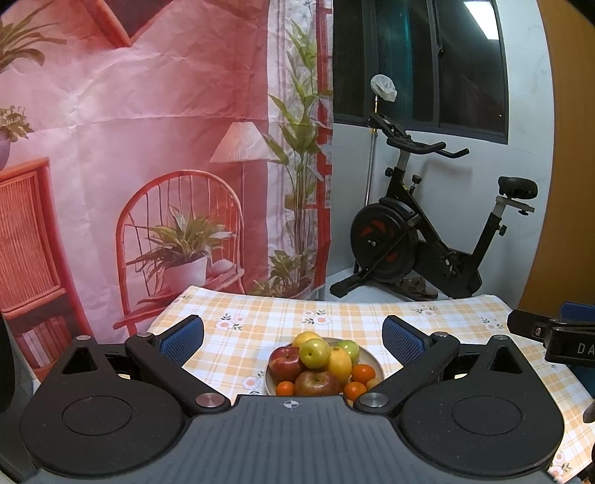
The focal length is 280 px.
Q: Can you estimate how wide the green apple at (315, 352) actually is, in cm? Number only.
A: 4.6
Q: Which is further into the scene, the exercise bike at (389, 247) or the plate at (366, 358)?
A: exercise bike
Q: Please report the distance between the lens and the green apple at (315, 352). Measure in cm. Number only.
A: 38.5
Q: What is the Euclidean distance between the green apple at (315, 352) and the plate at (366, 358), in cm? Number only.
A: 13.4
